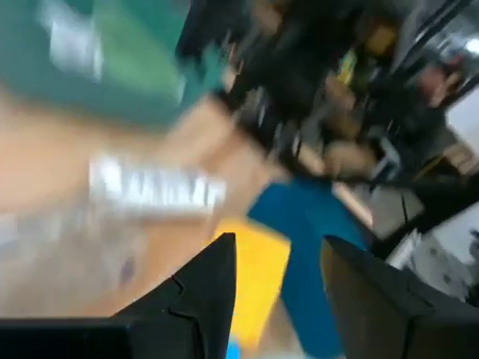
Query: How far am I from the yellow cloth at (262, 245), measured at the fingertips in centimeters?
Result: 31.5
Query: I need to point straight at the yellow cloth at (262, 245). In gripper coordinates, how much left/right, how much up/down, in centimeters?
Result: 0.2 right, 15.3 down
